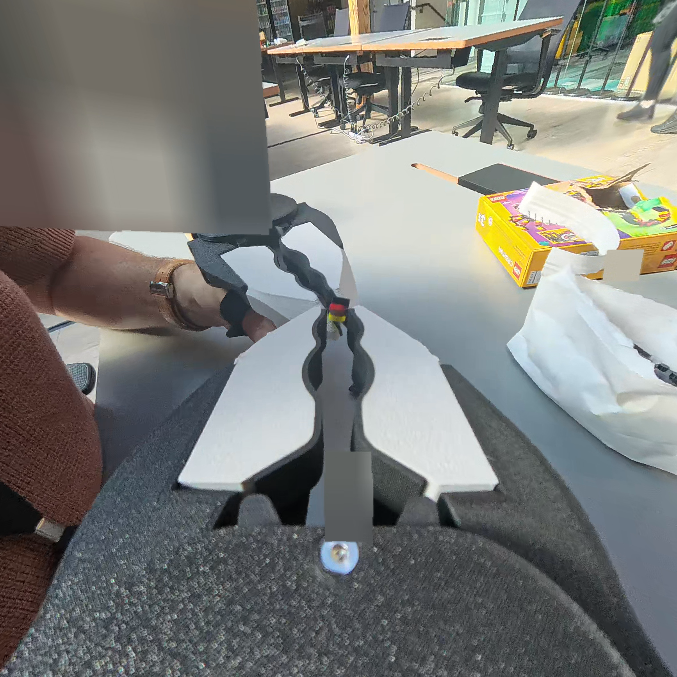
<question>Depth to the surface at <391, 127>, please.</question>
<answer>It's roughly 307.9 centimeters from the lens.</answer>
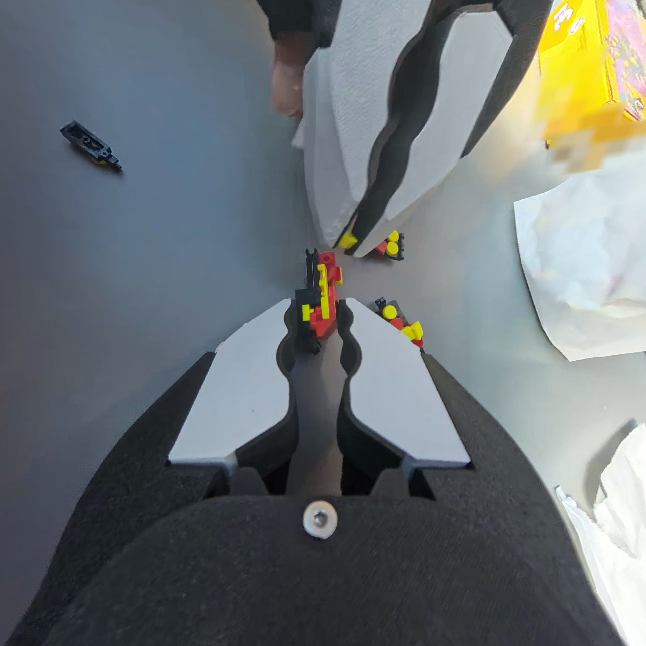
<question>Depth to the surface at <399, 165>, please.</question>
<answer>It's roughly 10.3 centimeters from the lens.</answer>
